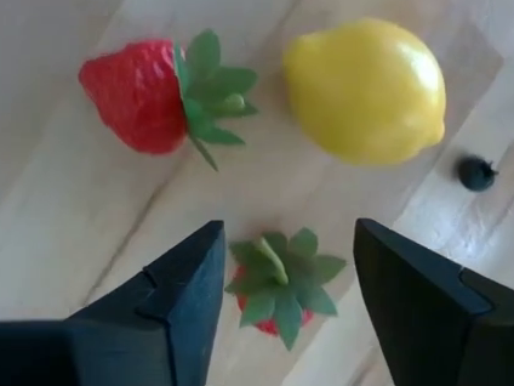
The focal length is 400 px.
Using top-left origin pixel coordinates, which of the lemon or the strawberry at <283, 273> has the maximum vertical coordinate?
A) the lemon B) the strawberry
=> B
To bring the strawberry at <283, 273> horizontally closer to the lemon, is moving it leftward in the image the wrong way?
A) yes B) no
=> A
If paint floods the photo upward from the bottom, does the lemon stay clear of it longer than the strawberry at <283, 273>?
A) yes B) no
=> A
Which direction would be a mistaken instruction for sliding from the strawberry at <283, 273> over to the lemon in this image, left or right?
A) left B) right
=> A
